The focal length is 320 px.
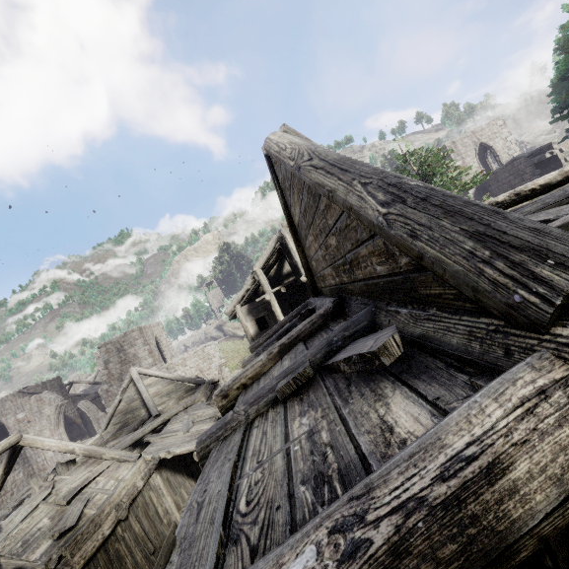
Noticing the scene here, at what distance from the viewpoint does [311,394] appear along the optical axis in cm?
272

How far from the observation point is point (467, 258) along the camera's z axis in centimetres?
149

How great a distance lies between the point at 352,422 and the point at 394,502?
87 centimetres

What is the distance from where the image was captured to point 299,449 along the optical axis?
2.01 metres

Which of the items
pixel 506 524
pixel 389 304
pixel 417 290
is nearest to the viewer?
pixel 506 524

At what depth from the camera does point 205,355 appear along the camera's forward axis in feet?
101

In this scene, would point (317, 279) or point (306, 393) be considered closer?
point (306, 393)

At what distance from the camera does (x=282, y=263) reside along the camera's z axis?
999 inches

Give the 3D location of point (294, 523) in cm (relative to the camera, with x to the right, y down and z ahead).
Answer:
(4, 109, 143)

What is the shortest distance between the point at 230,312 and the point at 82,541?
13206 mm

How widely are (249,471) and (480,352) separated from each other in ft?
5.40

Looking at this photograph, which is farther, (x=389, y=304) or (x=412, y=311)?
(x=389, y=304)

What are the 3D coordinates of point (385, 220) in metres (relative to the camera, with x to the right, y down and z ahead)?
(0.66, -0.43, 2.12)

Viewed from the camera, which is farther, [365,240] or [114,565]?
[114,565]

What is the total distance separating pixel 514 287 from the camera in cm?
128

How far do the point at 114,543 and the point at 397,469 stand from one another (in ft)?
42.9

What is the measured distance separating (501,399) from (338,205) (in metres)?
2.11

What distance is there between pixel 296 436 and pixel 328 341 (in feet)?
4.19

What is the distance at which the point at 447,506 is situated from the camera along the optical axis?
3.20 feet

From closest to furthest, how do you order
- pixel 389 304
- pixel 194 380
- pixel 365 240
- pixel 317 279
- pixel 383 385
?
pixel 383 385
pixel 365 240
pixel 389 304
pixel 317 279
pixel 194 380

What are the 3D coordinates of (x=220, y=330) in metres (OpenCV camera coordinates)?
(-12.65, 9.08, 61.51)

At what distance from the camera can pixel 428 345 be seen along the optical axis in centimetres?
205

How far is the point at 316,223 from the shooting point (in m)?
4.57
